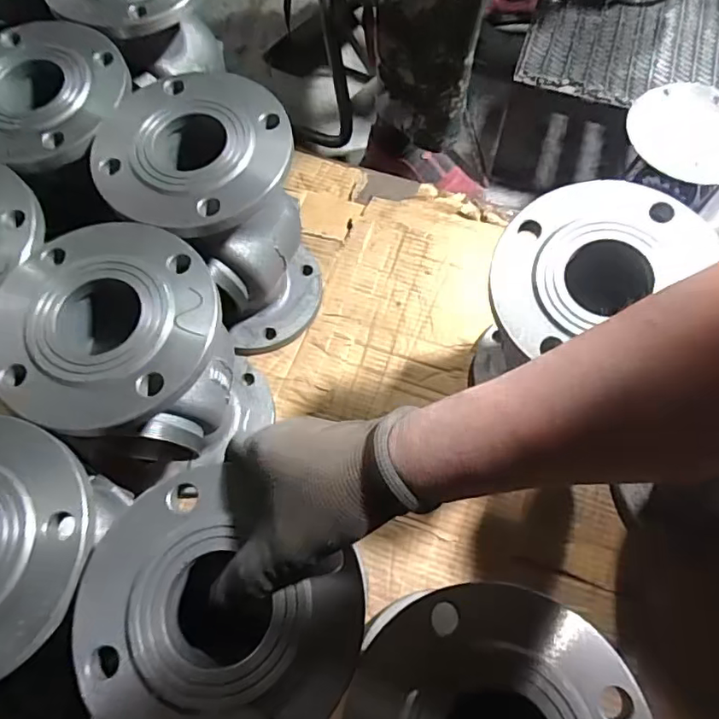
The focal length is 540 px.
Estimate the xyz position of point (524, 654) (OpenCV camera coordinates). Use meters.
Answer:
(0.097, 0.173, 0.318)

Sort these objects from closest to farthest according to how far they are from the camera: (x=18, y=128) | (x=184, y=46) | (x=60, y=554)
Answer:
(x=60, y=554) < (x=18, y=128) < (x=184, y=46)

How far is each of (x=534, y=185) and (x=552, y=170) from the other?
0.052 meters

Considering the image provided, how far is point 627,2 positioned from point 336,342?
748mm

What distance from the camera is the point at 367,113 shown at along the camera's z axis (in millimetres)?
1034

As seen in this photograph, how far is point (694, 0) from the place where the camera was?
2.935 feet

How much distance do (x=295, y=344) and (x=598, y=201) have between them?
40.1 centimetres

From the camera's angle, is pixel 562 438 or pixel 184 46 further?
pixel 184 46

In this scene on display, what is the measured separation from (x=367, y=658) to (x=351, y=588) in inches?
1.55

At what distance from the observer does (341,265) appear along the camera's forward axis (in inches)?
29.27

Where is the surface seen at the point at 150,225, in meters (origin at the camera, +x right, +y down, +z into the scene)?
(-0.173, -0.111, 0.448)

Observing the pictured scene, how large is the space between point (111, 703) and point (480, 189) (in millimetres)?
900

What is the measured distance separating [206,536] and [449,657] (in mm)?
165

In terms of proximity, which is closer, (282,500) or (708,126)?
(282,500)

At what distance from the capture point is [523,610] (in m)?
0.326

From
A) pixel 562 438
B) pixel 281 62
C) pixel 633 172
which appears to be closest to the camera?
pixel 562 438

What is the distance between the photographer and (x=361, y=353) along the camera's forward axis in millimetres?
705

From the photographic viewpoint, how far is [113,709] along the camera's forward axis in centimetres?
30.8

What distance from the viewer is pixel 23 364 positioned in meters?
0.402

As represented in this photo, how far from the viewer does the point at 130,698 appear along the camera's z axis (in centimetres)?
31.1

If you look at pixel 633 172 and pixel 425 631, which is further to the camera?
pixel 633 172

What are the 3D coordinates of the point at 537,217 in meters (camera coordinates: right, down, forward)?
(0.145, -0.116, 0.443)

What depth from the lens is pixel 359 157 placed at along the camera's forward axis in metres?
1.051
